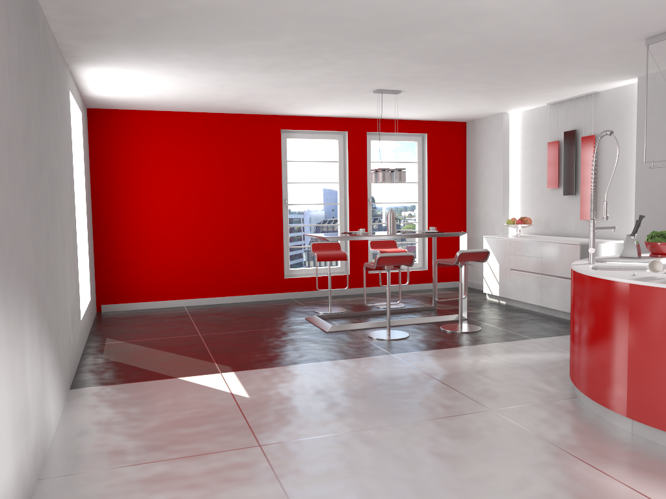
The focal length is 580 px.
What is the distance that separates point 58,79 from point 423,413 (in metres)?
3.60

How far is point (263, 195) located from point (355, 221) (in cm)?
143

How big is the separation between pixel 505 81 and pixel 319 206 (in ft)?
10.9

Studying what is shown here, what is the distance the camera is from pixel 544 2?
12.1 ft

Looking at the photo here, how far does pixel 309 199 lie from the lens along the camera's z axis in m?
8.42

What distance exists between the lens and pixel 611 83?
628cm

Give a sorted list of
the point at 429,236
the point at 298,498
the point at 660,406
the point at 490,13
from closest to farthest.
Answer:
the point at 298,498 < the point at 660,406 < the point at 490,13 < the point at 429,236

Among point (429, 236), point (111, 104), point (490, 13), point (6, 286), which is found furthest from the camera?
point (111, 104)

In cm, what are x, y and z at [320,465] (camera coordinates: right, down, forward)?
(-6, 110, 293)

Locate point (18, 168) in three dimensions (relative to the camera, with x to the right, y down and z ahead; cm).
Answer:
(-146, -38, 267)

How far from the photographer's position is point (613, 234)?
6.62 meters

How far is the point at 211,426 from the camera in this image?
349 centimetres

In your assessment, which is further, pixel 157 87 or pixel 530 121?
pixel 530 121

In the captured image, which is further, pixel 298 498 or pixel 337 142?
pixel 337 142

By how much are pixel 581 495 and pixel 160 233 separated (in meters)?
6.23

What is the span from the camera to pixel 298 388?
13.7ft

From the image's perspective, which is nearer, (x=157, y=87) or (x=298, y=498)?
(x=298, y=498)

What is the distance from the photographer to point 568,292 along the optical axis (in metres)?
6.39

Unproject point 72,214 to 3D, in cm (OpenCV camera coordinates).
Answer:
(-225, -31, 499)

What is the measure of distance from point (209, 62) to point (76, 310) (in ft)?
8.03

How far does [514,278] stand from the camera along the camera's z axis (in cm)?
729

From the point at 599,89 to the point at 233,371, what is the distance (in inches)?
203

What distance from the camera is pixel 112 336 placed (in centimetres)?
599
